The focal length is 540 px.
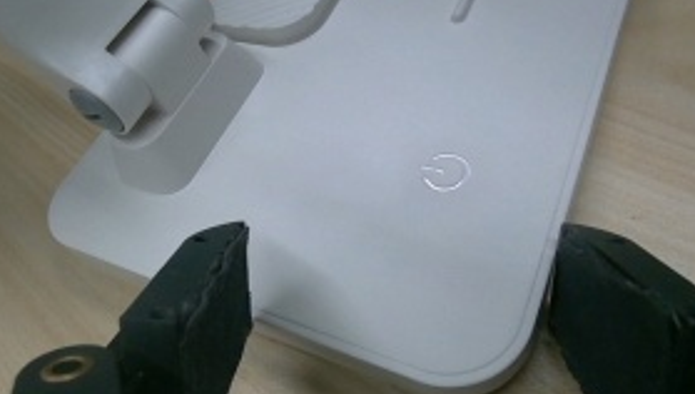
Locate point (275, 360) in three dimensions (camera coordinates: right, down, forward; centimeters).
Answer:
(-1.5, 3.4, 11.0)

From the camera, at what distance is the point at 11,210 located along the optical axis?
6.65 inches

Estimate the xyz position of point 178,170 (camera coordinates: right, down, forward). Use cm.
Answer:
(-4.0, -0.6, 12.8)

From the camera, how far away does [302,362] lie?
109mm

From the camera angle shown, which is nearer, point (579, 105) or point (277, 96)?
point (579, 105)

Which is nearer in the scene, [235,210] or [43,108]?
[235,210]

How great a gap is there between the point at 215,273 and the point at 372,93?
0.070 meters

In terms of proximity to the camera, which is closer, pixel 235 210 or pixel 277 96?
pixel 235 210

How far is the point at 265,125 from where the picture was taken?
0.136 meters

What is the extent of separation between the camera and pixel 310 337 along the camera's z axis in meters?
0.097

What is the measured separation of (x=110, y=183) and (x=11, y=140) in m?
0.078

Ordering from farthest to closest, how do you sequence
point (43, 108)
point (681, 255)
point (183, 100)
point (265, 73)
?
point (43, 108), point (265, 73), point (183, 100), point (681, 255)

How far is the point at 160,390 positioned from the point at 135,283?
71 mm

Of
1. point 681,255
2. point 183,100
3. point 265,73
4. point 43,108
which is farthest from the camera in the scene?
point 43,108

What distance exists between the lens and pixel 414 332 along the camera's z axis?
91 mm

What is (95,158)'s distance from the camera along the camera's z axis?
148 mm

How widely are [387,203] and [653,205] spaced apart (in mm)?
58

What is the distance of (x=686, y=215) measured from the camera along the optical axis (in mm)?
111

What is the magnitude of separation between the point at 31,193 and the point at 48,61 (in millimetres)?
68

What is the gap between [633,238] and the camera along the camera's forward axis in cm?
11.1

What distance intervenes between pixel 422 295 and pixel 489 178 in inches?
1.06

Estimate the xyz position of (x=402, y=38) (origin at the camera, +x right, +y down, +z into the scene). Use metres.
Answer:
(0.014, -0.041, 0.144)

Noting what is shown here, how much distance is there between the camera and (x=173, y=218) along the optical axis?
0.124 m
